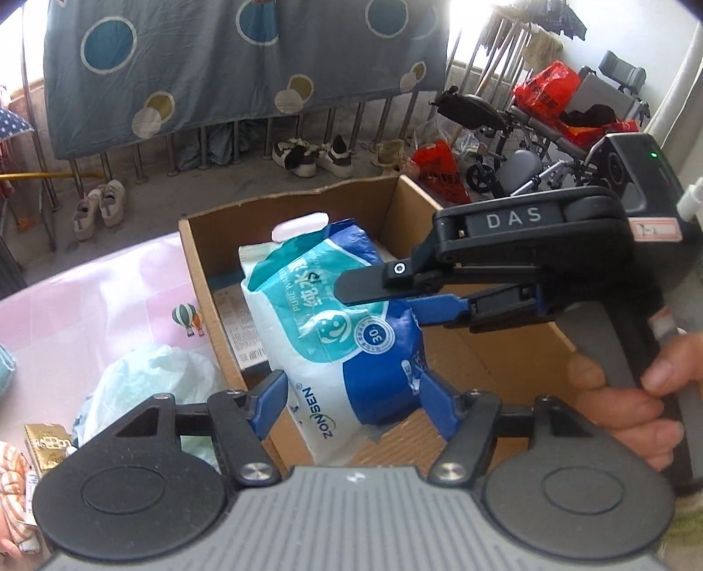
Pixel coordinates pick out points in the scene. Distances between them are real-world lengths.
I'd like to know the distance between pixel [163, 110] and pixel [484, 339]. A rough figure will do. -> ~129 centimeters
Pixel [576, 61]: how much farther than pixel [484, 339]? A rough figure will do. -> Roughly 86 centimeters.
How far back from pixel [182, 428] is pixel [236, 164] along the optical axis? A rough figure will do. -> Pixel [236, 164] is farther by 123 centimeters.
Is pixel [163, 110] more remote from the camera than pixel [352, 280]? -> Yes
